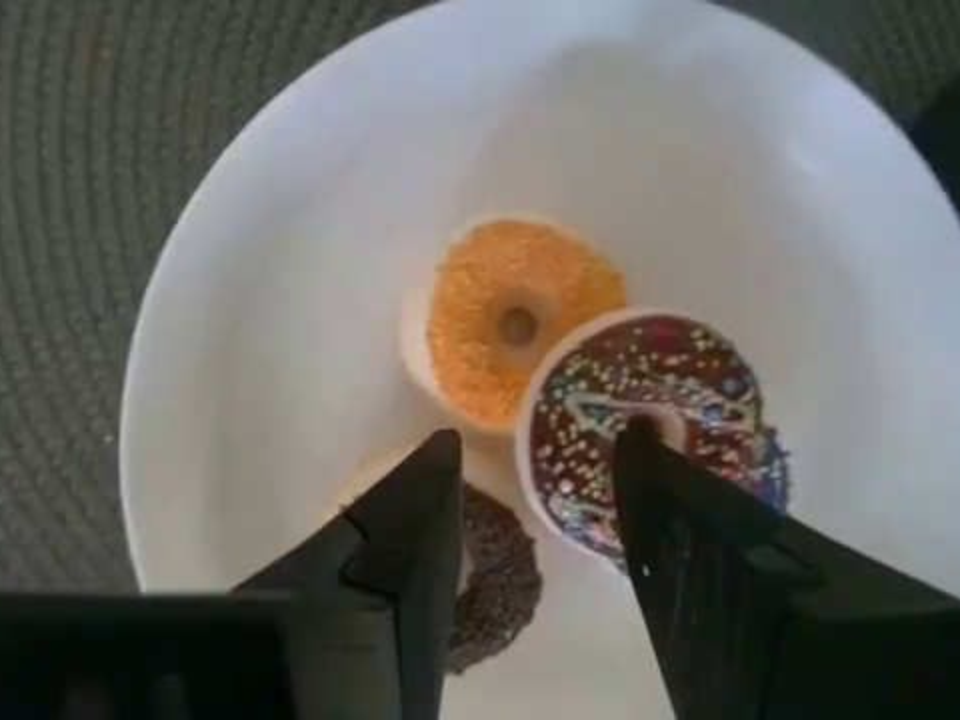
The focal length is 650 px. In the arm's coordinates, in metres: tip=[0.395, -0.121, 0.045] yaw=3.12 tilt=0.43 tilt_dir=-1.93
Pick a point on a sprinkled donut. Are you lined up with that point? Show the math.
Sprinkled donut: at (595, 461)
Spot straight below the gripper: (520, 464)
Error right in the image ~ 0.013 m
Error up in the image ~ 0.000 m
Image right, in the arm's axes = (cos(yaw), sin(yaw)) = (cos(3.12), sin(3.12)) = (-1.000, 0.022)
Image up, in the arm's axes = (-sin(yaw), cos(yaw)) = (-0.022, -1.000)
Move = error right * image right + error up * image up = 0.013 * (-1.000, 0.022) + 0.000 * (-0.022, -1.000) = (-0.013, 0.000) m
Target = tip + move = (0.395, -0.121) + (-0.013, 0.000) = (0.382, -0.121) m
Length of the move = sqrt((-0.013)**2 + 0.000**2) = 0.013 m
Lined up (within 0.02 m)? 0.013 < 0.02, so yes
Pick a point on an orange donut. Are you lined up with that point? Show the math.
Orange donut: at (515, 319)
Spot straight below the gripper: (520, 464)
Error right in the image ~ 0.002 m
Error up in the image ~ 0.027 m
Image right, in the arm's axes = (cos(yaw), sin(yaw)) = (cos(3.12), sin(3.12)) = (-1.000, 0.022)
Image up, in the arm's axes = (-sin(yaw), cos(yaw)) = (-0.022, -1.000)
Move = error right * image right + error up * image up = 0.002 * (-1.000, 0.022) + 0.027 * (-0.022, -1.000) = (-0.003, -0.027) m
Target = tip + move = (0.395, -0.121) + (-0.003, -0.027) = (0.392, -0.148) m
Length of the move = sqrt((-0.003)**2 + (-0.027)**2) = 0.027 m
Lined up (within 0.02 m)? 0.027 >= 0.02, so no
